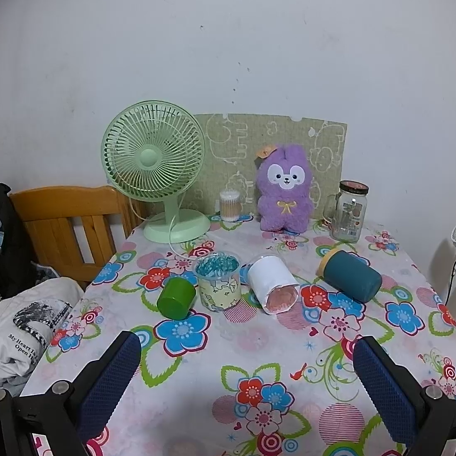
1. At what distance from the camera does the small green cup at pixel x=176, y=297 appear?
Roughly 361 mm
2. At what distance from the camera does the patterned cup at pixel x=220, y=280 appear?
Roughly 363 mm
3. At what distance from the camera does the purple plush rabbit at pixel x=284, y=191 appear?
Roughly 590 mm
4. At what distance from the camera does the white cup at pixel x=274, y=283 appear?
Roughly 369 mm
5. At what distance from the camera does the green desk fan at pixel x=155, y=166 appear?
Roughly 447 mm
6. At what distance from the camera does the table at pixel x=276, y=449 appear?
Roughly 217 mm
